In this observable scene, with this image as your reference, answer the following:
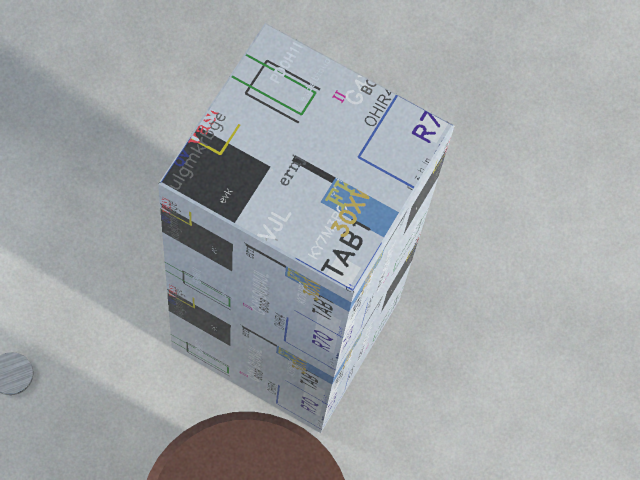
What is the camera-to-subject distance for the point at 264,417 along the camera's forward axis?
0.62 metres

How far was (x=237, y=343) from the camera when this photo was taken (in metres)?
0.68

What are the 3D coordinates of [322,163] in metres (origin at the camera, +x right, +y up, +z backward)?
(0.001, 0.025, -0.567)

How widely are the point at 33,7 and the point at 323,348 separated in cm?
25.6

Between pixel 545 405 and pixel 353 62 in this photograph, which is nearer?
pixel 545 405

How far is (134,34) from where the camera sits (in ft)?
2.58

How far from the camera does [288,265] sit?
1.848ft

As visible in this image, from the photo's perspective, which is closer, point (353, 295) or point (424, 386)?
point (353, 295)

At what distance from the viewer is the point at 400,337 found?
2.439 ft

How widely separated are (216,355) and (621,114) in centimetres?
22.0

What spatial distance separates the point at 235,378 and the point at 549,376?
0.440 ft

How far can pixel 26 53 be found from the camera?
78.0 cm

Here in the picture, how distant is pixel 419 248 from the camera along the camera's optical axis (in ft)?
2.49

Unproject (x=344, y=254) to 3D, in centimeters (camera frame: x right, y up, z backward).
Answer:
(0.8, -0.5, -55.7)

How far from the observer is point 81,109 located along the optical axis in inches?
30.38

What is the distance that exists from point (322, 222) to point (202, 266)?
7.0cm

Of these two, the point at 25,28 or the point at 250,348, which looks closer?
the point at 250,348
